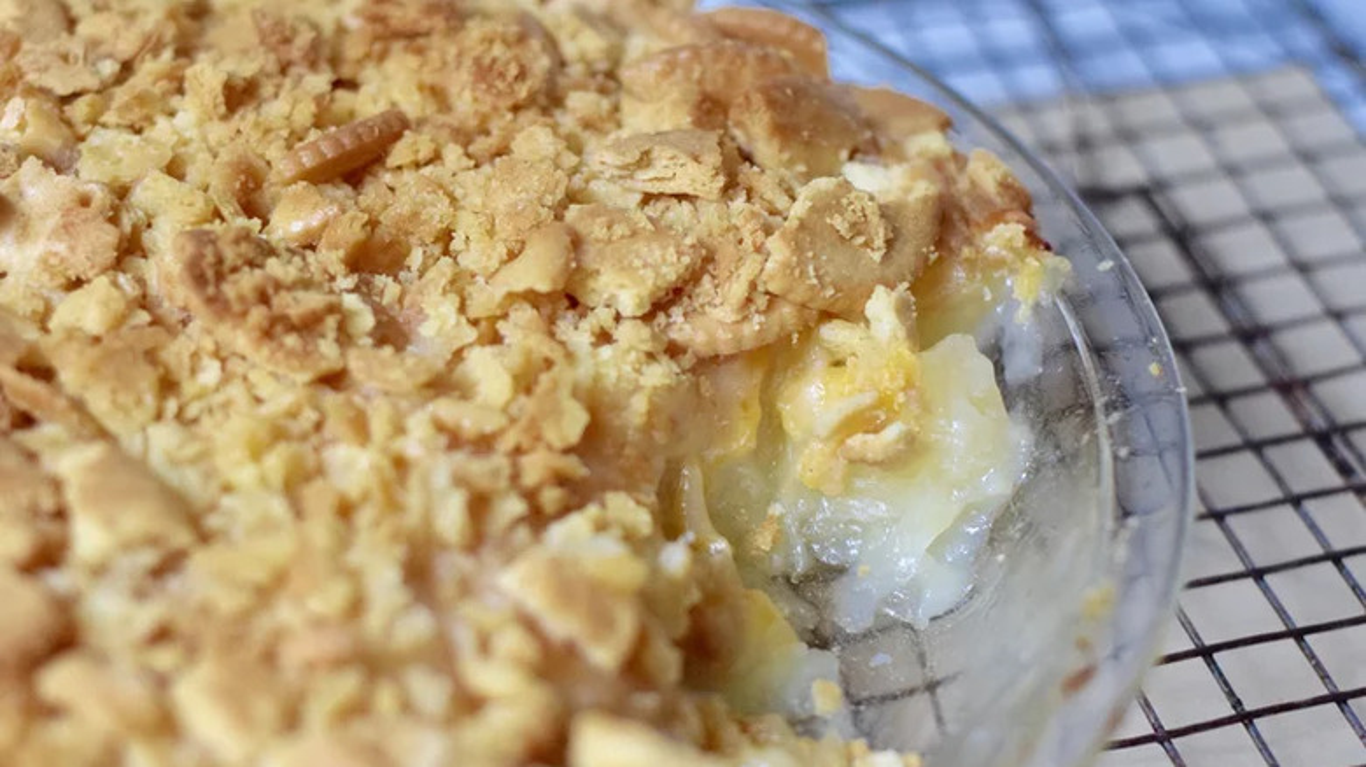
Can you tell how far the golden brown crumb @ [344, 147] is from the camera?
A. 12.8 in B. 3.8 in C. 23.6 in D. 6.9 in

A

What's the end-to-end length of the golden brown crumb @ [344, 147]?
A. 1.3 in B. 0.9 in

B

